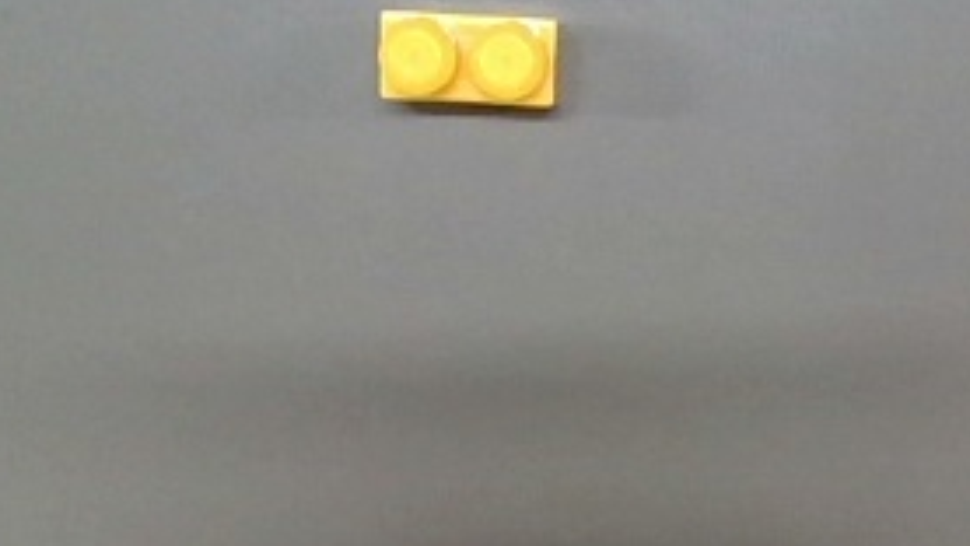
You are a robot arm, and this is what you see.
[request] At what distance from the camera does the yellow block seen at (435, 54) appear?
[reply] 47.6 centimetres or so.
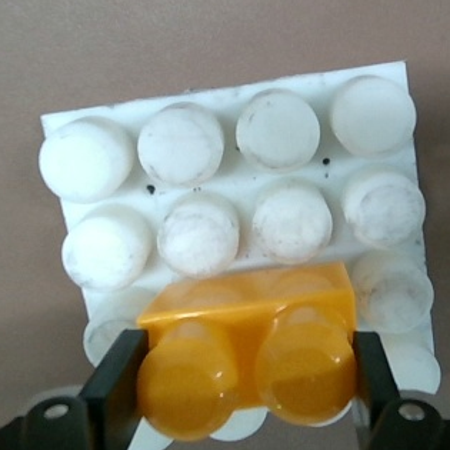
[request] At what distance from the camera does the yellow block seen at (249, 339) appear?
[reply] 15.8 centimetres or so.
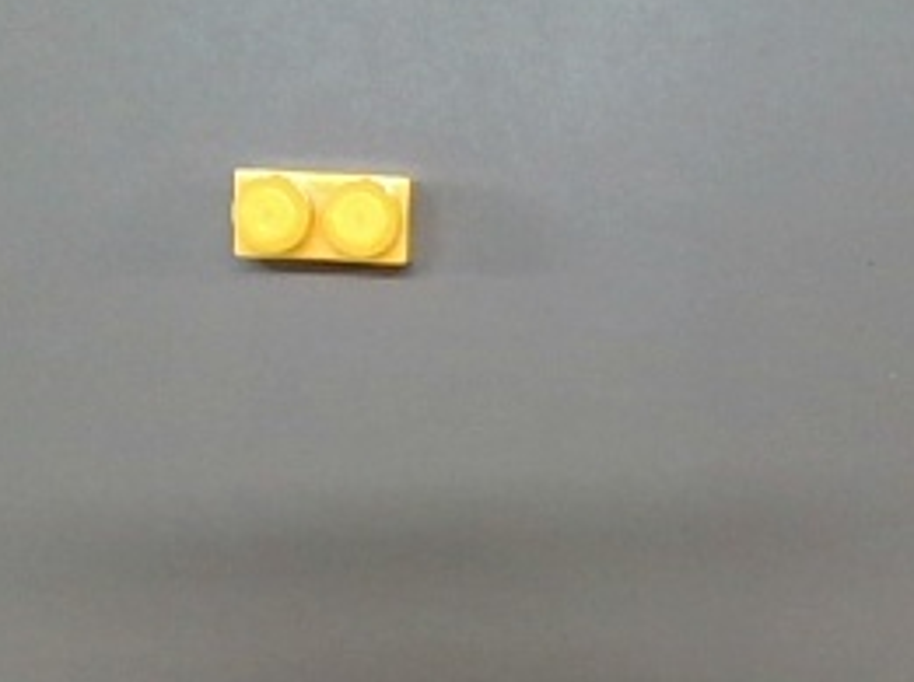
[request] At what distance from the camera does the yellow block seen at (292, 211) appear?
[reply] 47.7 centimetres or so.
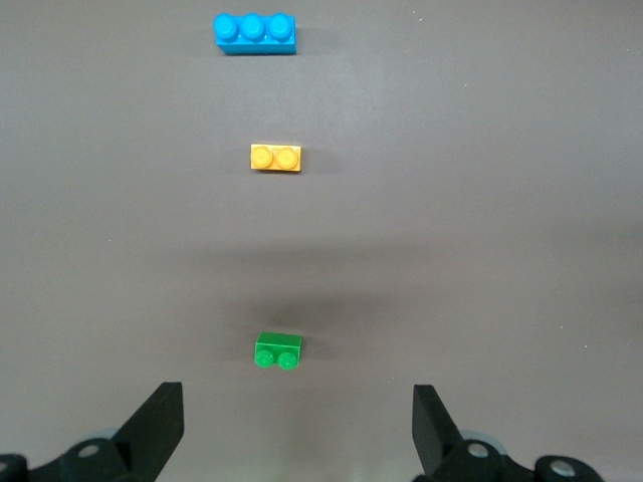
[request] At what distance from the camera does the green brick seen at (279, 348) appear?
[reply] 54.5 centimetres or so.
